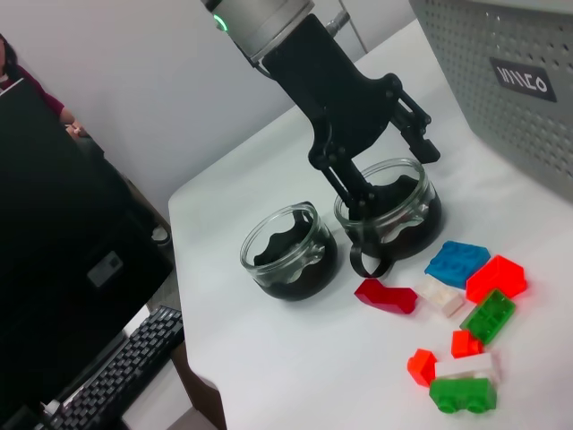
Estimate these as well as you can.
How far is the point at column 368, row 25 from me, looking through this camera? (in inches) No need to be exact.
32
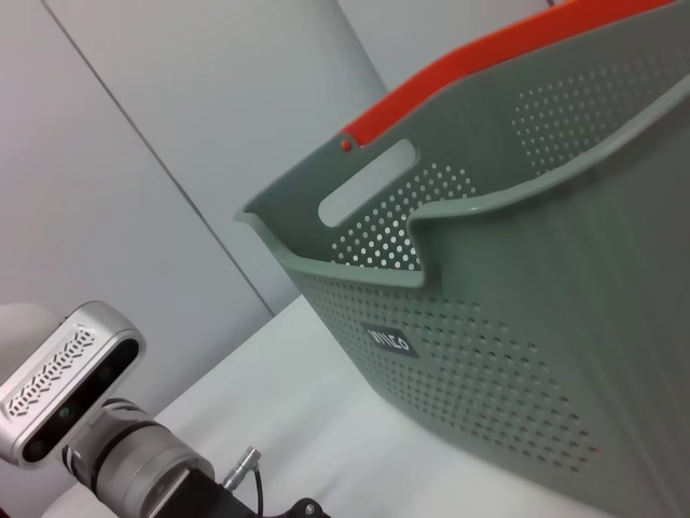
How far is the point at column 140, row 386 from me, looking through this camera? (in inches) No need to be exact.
33
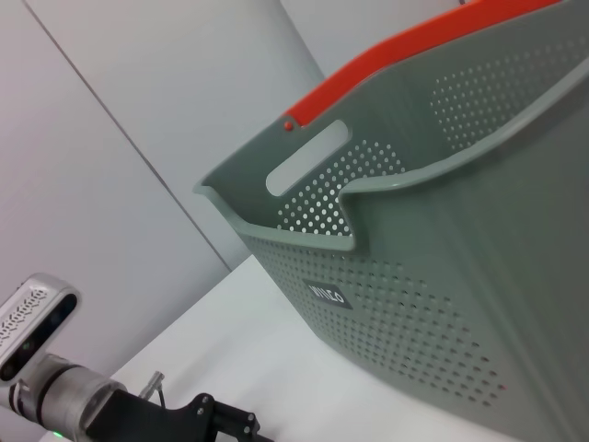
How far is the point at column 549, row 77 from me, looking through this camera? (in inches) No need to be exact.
17
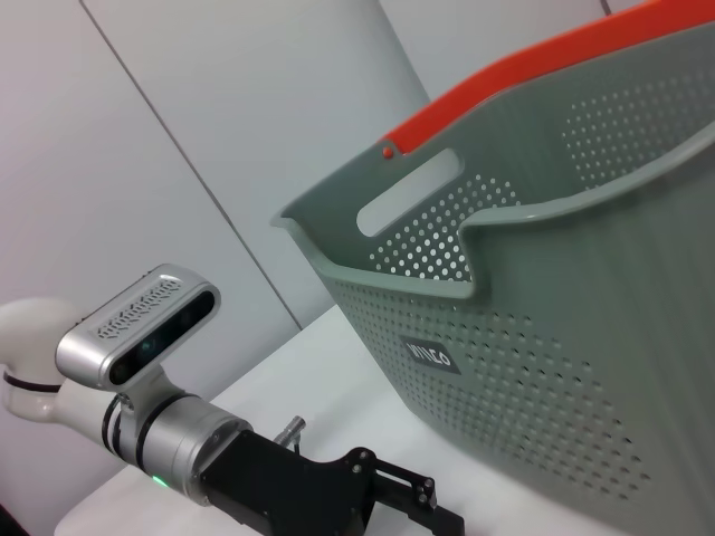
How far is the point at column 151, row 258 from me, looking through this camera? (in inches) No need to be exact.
33
